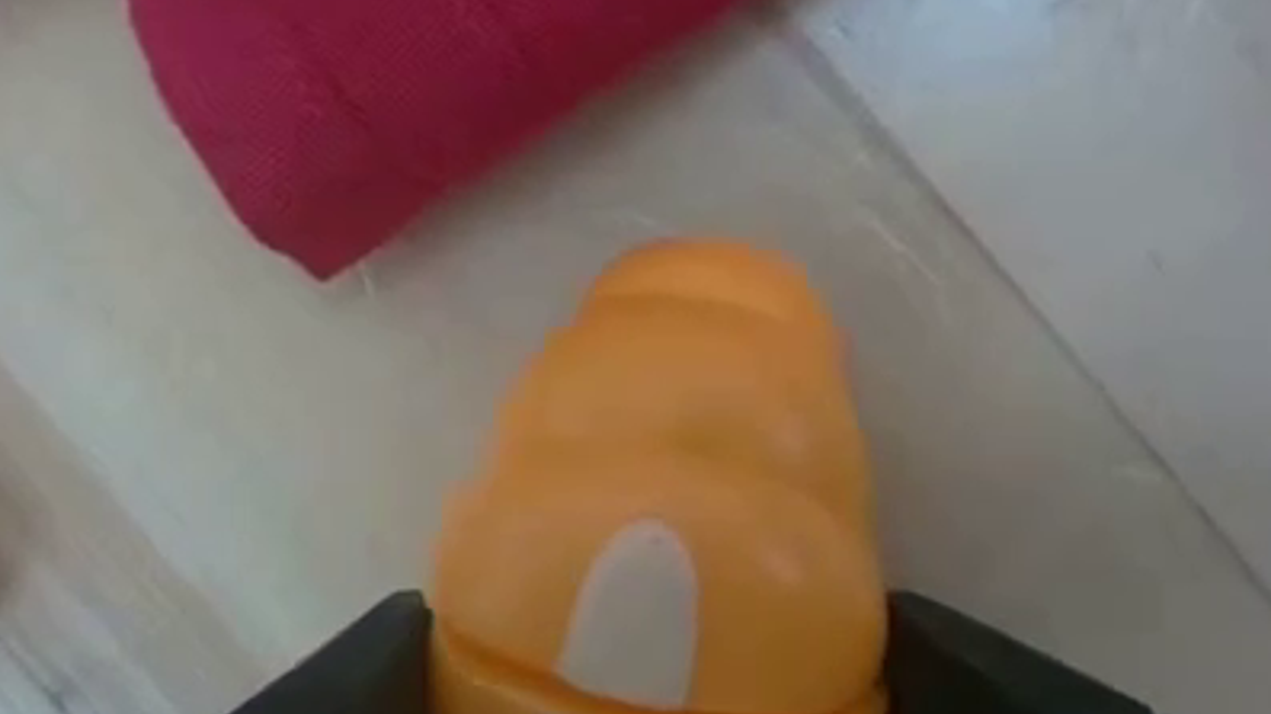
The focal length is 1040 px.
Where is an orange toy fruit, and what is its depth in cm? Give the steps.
Location: (661, 584)
Edge pixels: (433, 605), (882, 605)
Apparent size = 882 - 433 = 449 px
True size ≈ 3.8 cm
Distance = focal length * true size / apparent size = 1040 * 3.8 / 449 = 8.8 cm
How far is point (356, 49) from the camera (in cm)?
8.5
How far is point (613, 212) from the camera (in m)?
0.10
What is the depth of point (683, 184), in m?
0.10
